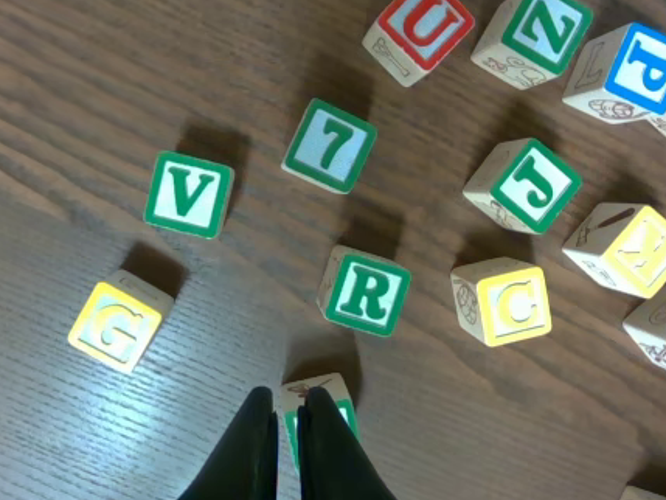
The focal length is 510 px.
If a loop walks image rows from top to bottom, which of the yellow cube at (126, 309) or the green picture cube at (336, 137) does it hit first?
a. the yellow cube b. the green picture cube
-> b. the green picture cube
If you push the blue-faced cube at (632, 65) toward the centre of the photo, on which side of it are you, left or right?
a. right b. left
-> a. right
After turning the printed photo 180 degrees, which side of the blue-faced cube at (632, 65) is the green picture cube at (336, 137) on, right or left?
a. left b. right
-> b. right
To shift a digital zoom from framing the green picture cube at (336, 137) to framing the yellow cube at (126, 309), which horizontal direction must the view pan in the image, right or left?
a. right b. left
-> b. left
